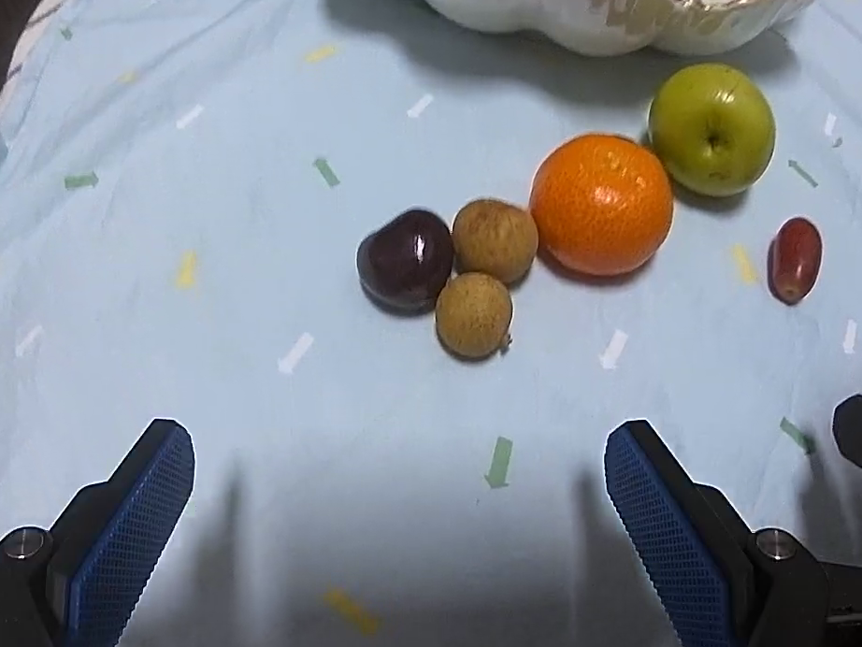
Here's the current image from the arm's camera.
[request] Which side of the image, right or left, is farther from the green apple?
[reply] Left
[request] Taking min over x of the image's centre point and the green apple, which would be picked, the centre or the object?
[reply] The centre
